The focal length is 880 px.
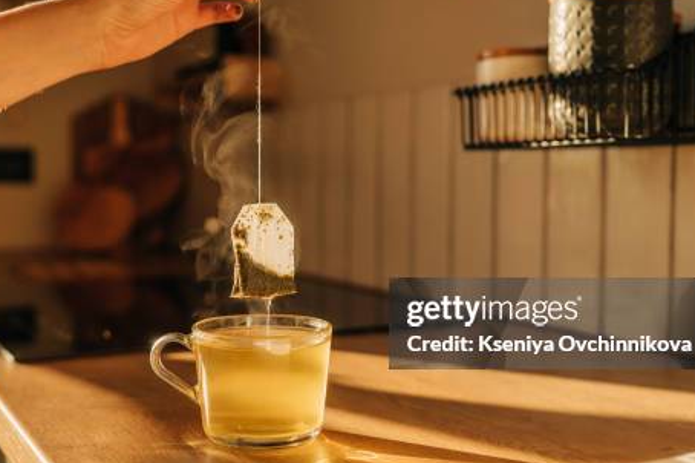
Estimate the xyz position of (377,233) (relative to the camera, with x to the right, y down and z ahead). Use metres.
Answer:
(0.06, 0.00, 1.69)

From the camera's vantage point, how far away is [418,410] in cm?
82

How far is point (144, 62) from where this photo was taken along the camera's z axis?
2.72 m

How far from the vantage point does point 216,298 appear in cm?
161

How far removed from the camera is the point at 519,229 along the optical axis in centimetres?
135

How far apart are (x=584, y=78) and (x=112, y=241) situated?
66.0 inches

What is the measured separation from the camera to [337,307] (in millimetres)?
1438

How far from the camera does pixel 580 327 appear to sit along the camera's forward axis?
1.24m

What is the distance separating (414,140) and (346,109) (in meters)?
0.25

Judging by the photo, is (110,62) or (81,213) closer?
(110,62)

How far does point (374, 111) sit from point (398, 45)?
0.14 meters

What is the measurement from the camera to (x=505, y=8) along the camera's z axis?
1.35m

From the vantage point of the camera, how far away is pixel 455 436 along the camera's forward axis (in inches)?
29.1

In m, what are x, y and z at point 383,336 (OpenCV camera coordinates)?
(0.05, 0.14, 1.20)

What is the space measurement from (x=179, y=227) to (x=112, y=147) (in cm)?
31

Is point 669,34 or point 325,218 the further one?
point 325,218

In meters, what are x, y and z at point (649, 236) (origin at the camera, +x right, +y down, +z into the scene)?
(0.38, 0.01, 1.14)

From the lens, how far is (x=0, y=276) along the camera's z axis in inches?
74.6

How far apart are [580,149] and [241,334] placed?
67 cm

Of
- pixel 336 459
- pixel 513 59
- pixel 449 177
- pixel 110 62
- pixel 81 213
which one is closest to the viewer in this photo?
pixel 336 459

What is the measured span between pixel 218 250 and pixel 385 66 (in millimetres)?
535

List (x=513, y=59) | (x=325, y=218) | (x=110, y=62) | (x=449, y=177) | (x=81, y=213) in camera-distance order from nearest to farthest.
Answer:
(x=110, y=62) → (x=513, y=59) → (x=449, y=177) → (x=325, y=218) → (x=81, y=213)

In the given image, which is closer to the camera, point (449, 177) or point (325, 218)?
point (449, 177)
